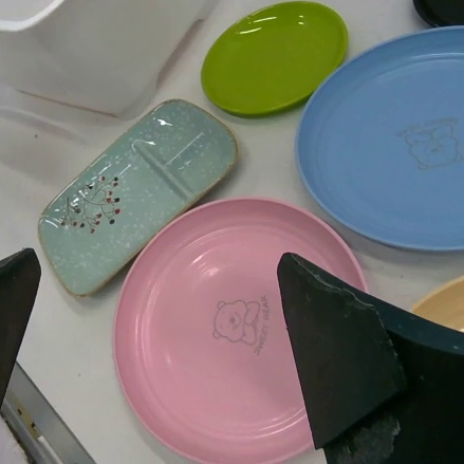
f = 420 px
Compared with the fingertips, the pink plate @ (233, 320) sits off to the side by 5.2 centimeters right.
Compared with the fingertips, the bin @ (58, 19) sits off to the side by 9.6 centimeters left.
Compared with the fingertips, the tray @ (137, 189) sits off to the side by 3.4 centimeters left.
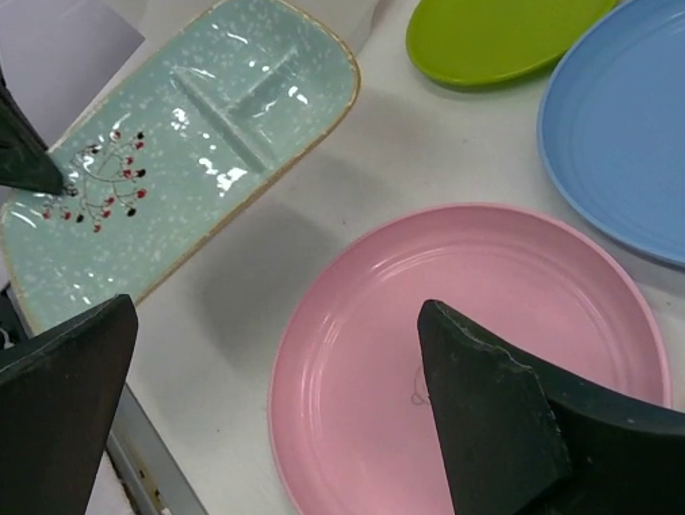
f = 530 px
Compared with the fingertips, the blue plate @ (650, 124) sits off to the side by 20.1 centimeters right.
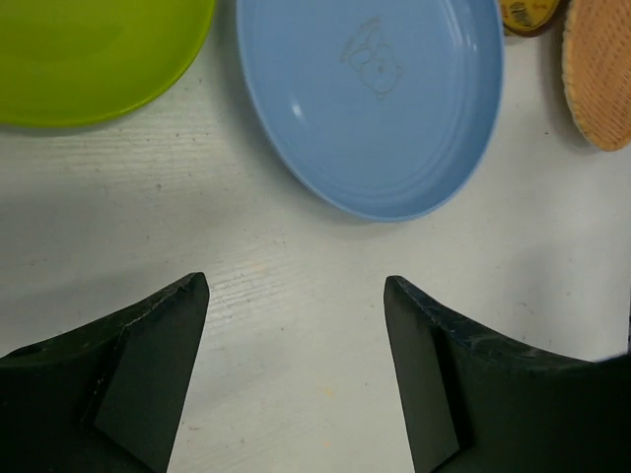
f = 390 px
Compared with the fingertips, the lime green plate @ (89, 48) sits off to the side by 9.0 centimeters left.
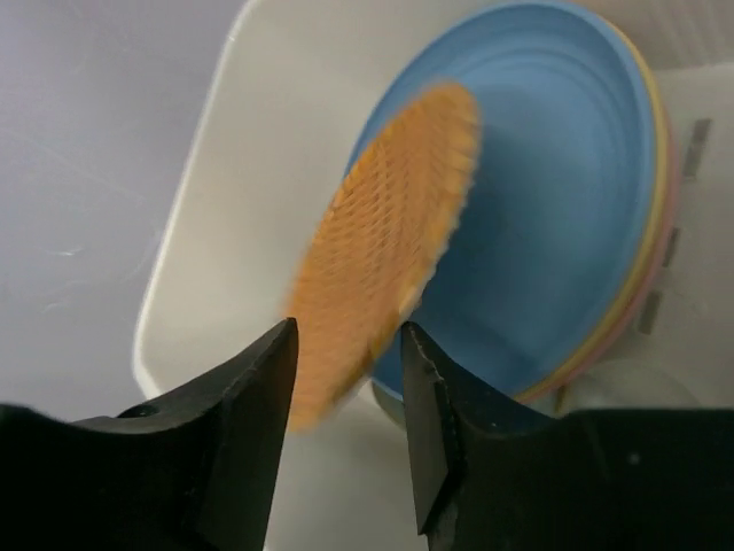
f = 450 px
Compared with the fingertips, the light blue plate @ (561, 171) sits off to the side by 8.1 centimeters right.
